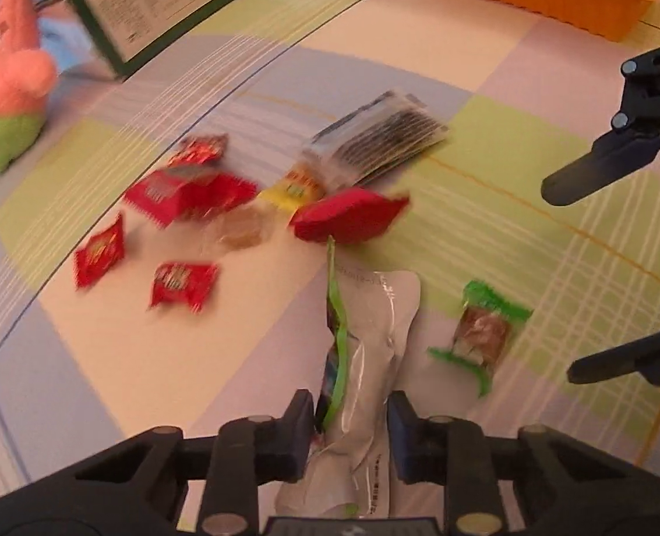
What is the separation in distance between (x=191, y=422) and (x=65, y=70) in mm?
594

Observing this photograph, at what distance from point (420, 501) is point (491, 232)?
131mm

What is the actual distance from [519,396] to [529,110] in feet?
0.60

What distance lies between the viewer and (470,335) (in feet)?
0.54

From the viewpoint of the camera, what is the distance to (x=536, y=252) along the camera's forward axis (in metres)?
0.19

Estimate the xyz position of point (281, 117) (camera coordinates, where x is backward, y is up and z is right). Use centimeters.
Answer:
(-29.4, 10.6, -3.5)

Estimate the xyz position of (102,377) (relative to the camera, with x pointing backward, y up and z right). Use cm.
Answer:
(-21.5, -5.9, -12.8)

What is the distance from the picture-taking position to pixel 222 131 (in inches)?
11.94

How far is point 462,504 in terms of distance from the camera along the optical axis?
63 millimetres

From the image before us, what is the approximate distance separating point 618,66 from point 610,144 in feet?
0.62

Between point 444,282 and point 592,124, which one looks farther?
point 592,124

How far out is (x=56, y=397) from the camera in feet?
0.71

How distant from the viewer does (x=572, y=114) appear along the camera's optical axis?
23.7 cm

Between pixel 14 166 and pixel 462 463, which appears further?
pixel 14 166

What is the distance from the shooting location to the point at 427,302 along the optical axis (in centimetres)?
19.4

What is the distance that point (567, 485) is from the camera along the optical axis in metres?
0.06

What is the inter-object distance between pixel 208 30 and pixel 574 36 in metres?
0.37

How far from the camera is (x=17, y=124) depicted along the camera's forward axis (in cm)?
37.0

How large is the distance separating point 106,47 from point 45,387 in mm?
349

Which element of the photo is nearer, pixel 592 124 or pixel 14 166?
pixel 592 124

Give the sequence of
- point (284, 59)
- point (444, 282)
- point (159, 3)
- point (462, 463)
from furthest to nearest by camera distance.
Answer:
1. point (159, 3)
2. point (284, 59)
3. point (444, 282)
4. point (462, 463)

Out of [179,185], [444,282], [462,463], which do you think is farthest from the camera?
[179,185]

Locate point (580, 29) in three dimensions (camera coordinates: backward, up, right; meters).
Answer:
(-0.288, 0.210, 0.210)
